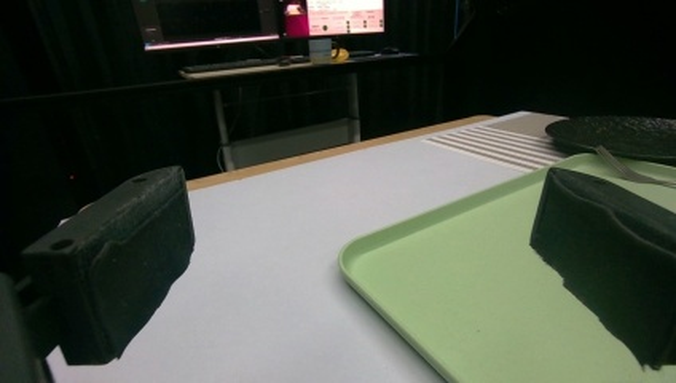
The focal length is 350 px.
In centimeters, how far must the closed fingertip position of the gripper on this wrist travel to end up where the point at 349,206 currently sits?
26.2

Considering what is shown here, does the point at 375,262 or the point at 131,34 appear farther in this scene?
the point at 131,34

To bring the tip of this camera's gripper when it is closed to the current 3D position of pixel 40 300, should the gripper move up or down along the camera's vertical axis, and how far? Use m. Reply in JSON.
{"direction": "down", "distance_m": 0.017}

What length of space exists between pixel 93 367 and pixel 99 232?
0.622 ft

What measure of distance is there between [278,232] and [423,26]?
2.24 m

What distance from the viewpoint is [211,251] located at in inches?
12.12

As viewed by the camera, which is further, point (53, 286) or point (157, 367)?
point (157, 367)

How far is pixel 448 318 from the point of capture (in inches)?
8.55

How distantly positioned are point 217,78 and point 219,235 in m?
0.96

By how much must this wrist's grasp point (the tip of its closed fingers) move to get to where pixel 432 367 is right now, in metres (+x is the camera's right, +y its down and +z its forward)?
(0.041, 0.093, 0.075)

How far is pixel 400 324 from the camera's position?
0.657 ft

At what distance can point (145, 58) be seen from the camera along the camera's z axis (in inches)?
68.45

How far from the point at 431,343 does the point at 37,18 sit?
2114 millimetres

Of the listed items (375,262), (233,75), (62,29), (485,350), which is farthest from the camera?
(62,29)

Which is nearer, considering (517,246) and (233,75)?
(517,246)

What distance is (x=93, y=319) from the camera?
6.5 cm

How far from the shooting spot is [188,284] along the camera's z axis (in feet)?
0.88

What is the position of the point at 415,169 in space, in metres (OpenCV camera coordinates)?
(0.103, -0.029, 0.463)

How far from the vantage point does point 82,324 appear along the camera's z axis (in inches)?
2.55

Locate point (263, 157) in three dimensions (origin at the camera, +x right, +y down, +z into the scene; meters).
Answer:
(-0.380, -0.177, 1.772)

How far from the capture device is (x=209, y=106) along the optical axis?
6.188 ft

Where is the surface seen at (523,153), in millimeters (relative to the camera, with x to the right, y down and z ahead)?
(263, -54, 488)

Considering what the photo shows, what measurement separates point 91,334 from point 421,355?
0.535 ft

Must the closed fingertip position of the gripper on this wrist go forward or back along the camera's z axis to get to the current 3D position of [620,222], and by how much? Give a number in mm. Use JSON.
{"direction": "back", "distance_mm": 41}

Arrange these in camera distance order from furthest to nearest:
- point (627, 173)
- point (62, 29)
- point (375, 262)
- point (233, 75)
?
point (62, 29) > point (233, 75) > point (627, 173) > point (375, 262)

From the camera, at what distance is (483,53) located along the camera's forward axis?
1.26m

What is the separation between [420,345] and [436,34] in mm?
2422
